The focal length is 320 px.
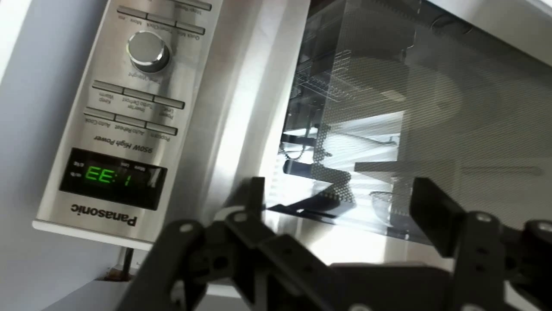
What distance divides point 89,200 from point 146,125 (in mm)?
65

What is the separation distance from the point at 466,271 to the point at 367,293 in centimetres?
2.8

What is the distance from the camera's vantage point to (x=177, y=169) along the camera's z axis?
233 millimetres

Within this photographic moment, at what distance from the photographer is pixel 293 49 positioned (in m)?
0.258

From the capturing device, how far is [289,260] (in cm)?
8.9

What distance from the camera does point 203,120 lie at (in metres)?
0.239

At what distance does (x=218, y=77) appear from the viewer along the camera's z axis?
0.244 meters

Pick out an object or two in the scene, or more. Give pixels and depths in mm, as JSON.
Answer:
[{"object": "green-lit display", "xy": [112, 178], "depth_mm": 226}, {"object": "steel-framed microwave door", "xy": [241, 87], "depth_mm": 246}, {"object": "control panel", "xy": [117, 108], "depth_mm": 232}]

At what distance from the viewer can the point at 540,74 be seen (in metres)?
0.360

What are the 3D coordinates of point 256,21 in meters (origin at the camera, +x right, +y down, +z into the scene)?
(-0.017, -0.109, 0.255)

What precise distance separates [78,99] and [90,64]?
1.11 inches

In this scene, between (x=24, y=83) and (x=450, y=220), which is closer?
(x=450, y=220)

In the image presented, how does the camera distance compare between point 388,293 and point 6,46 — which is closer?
point 388,293

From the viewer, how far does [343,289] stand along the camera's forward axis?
0.247ft

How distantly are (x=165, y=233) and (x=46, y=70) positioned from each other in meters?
0.225

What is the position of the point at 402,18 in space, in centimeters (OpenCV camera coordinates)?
(13.1, -14.6, 33.4)

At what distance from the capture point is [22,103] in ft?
0.767

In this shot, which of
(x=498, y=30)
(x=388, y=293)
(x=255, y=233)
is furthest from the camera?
(x=498, y=30)
